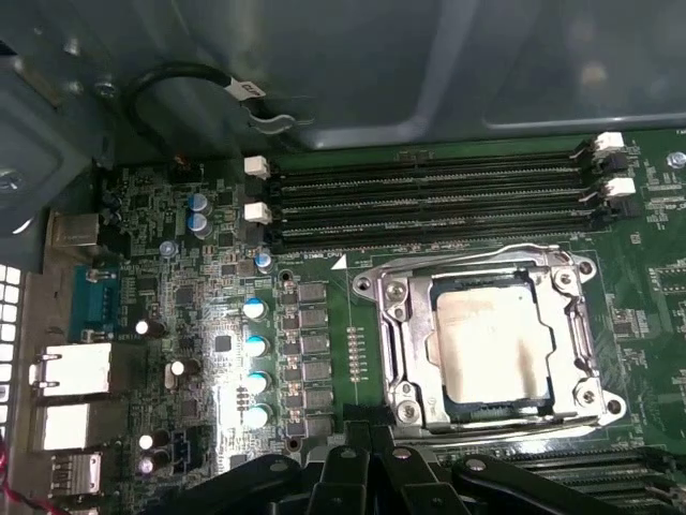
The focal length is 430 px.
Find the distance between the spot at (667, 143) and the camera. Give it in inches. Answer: 7.7 in
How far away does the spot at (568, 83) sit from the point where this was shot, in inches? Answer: 6.4 in
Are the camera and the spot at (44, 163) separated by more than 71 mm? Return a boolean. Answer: true
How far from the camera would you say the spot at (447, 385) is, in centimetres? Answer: 16.3 cm
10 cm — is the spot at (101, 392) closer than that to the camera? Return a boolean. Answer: false
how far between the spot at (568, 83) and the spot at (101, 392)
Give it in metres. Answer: 0.205 m
